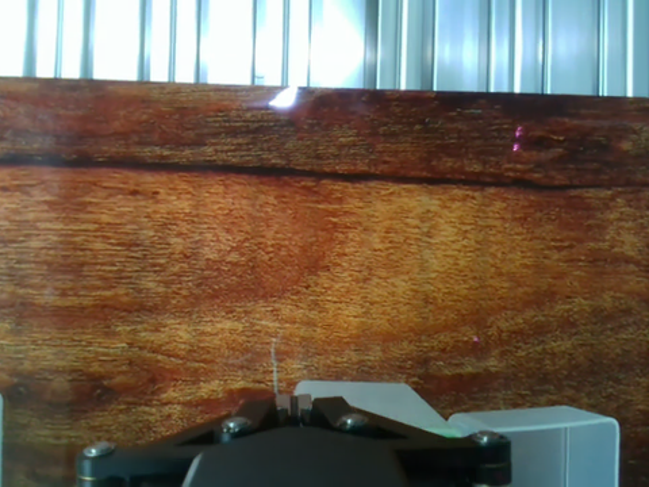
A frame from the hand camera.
How far away from the viewer does the spot at [184, 77] sit (centimeters)? Number only.
Answer:
43.0
I'd like the distance from the camera to the spot at [175, 407]. In centimeters, please. Number only.
Answer:
42.3
For this image, determine the depth of the spot at [565, 249]. In centimeters, please. Number only.
Answer:
43.7
Based on this photo, what's the distance between the spot at [158, 268] and the spot at [311, 126] (centimeters)? Number only.
Answer:
14.7
In this image, is the spot at [644, 244] over 80 centimeters away from the camera? Yes or no?
Answer:
No
So how far away from us is the spot at [311, 126] in this picture (centimeters)? Number only.
Answer:
43.1
Please report the distance between the lens and the spot at [276, 374]. In centimeters, please. Number only.
Answer:
42.6
How far from the camera would you say the spot at [158, 268] is (centimeters)? Number only.
Answer:
42.5
